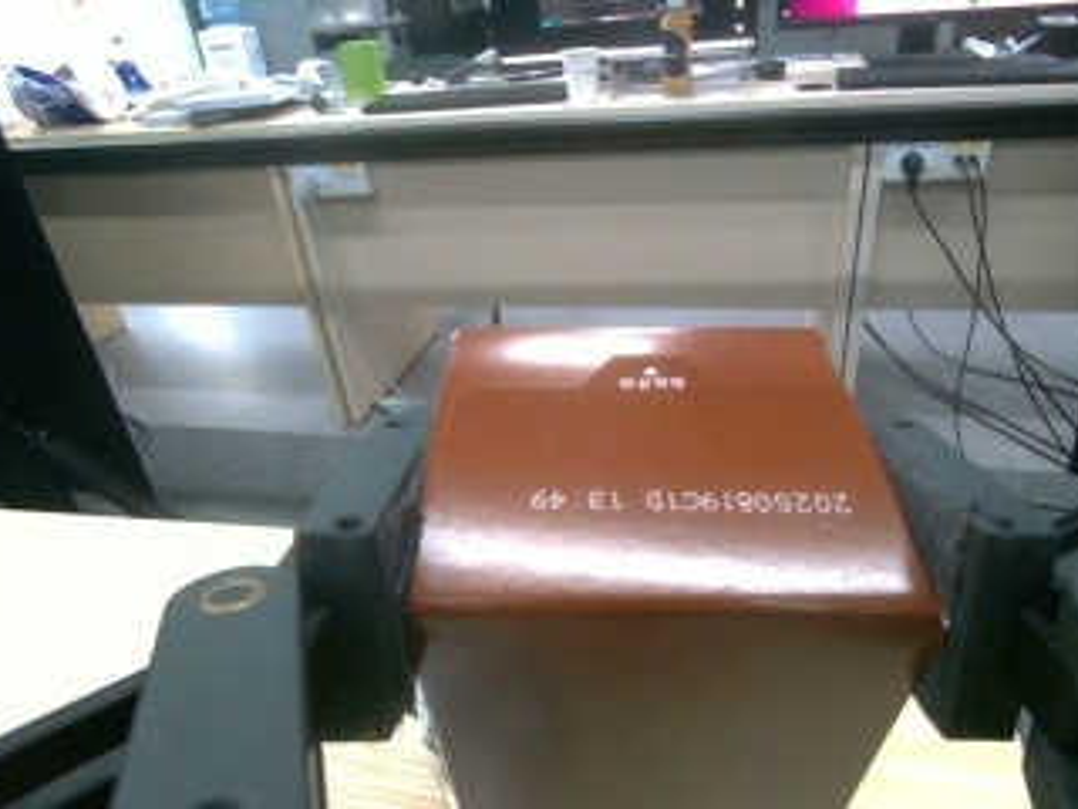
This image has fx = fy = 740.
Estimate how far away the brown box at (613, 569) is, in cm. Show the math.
Actual size ≈ 5.0 cm
Edge pixels: (416, 569), (921, 569)
Size in pixels = 921 - 416 = 505 px
Distance from the camera = focal length * actual size / size in pixels = 740 * 5.0 / 505 = 7.3 cm
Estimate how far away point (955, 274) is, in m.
1.364
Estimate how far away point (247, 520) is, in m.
1.530
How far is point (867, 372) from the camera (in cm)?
182.5
